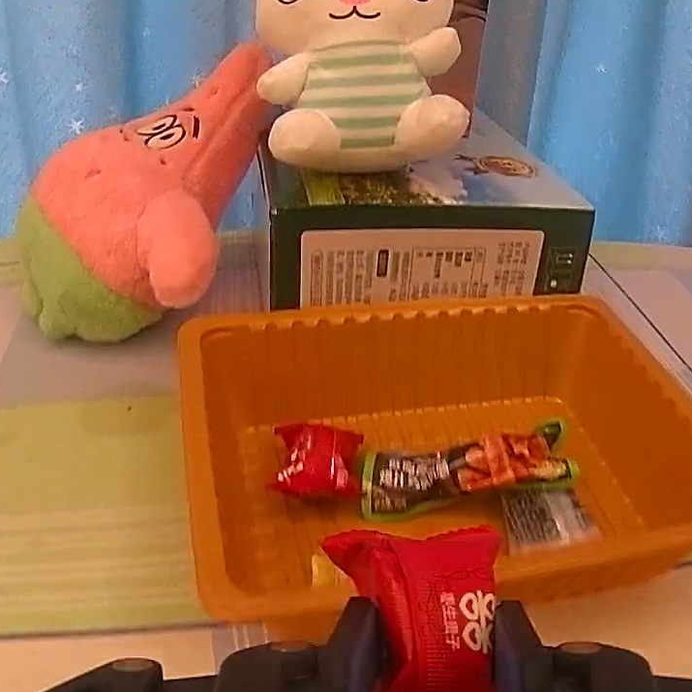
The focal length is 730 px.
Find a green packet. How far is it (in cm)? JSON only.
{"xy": [401, 485], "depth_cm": 37.5}
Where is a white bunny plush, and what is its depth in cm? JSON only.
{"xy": [358, 9], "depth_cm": 36.1}
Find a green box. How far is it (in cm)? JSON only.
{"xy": [476, 223], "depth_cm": 41.9}
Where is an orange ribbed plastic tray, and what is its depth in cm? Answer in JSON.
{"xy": [428, 376], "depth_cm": 44.8}
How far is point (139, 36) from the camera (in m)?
0.647
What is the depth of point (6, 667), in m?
0.281
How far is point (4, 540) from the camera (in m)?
0.333
